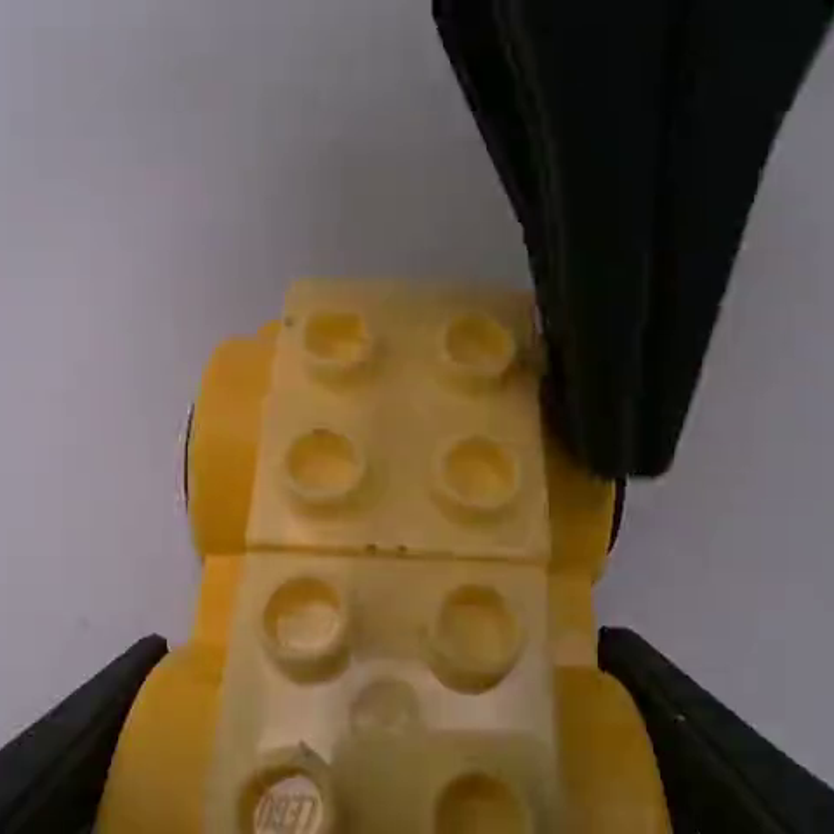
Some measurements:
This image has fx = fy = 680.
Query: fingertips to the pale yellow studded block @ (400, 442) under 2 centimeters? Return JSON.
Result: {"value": false}
